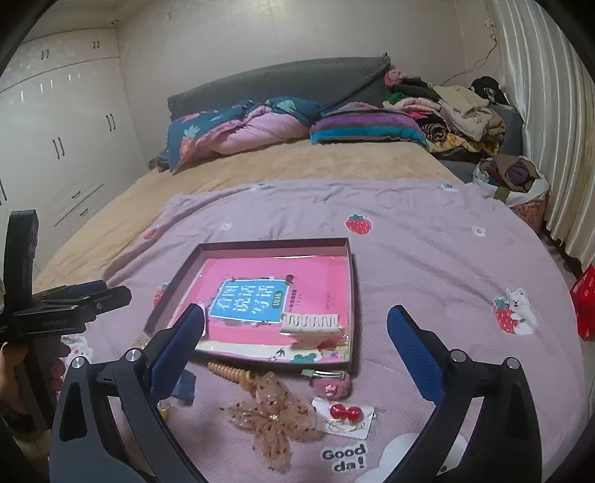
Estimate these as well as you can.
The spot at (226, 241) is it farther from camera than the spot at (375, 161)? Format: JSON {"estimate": false}
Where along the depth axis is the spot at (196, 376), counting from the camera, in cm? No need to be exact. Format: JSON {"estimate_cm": 25}
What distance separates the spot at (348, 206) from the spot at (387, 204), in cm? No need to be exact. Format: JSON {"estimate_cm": 10}
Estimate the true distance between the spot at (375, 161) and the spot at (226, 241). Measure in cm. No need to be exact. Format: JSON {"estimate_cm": 64}
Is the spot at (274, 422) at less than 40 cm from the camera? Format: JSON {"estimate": true}
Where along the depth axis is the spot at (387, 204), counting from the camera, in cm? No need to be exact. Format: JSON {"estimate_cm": 52}
